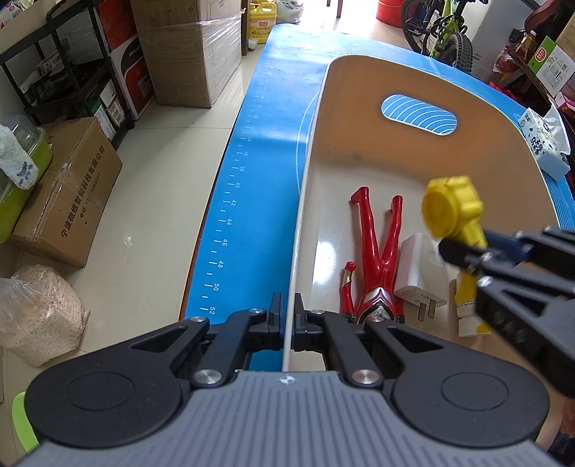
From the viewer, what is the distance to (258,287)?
0.22 m

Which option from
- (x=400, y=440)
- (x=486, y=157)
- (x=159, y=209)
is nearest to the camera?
(x=400, y=440)

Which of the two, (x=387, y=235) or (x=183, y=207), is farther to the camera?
(x=183, y=207)

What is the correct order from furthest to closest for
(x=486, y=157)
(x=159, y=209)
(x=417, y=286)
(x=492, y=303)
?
(x=159, y=209) → (x=486, y=157) → (x=417, y=286) → (x=492, y=303)

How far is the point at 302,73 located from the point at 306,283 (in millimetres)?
301

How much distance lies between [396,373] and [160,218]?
77.5 centimetres

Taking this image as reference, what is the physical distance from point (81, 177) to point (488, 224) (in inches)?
34.08

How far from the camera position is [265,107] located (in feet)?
0.99

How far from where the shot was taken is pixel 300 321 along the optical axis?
3.78 inches

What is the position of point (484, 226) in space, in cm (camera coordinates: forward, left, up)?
(22.9, -20.5, 0.9)

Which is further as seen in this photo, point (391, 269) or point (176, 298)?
point (176, 298)

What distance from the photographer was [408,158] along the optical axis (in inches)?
10.26

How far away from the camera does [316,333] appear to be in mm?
91

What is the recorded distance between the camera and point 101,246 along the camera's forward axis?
660 mm

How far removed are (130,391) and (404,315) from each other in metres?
0.20

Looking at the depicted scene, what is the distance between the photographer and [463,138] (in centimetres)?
22.0

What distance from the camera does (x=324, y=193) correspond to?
25.1 centimetres

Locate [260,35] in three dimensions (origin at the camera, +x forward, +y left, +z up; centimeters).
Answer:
(108.5, 15.1, 101.7)

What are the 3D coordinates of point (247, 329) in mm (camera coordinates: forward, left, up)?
(86, 14, -32)

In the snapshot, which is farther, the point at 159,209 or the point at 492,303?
the point at 159,209

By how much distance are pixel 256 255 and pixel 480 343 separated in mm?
233

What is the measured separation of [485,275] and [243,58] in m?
1.35

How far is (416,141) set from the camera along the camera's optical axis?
24.1cm
